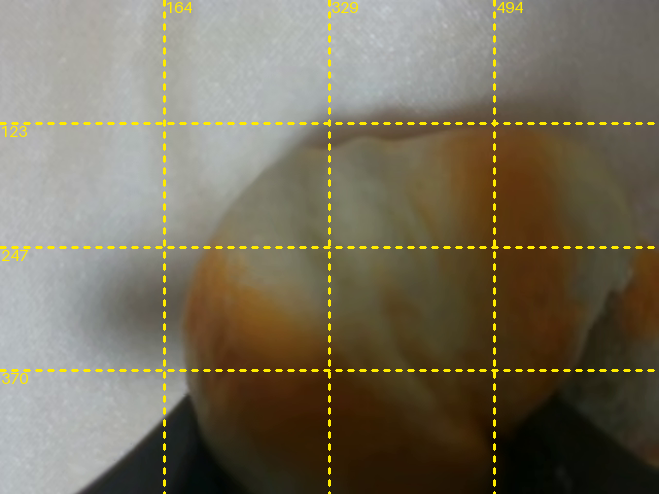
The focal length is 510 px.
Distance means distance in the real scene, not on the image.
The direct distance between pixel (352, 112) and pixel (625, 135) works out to 5.3 cm.
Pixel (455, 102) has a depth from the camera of 9.9 cm.
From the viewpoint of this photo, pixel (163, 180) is 10.6 cm away.
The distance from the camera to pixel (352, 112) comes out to 10.1 cm.
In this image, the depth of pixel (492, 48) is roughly 9.5 cm.
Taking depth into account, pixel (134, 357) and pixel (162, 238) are 3.1 cm apart.
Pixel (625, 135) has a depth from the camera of 9.9 cm.
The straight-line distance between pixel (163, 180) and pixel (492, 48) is 7.0 cm.
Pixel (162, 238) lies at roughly 11.0 cm from the camera.
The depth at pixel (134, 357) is 11.9 cm.
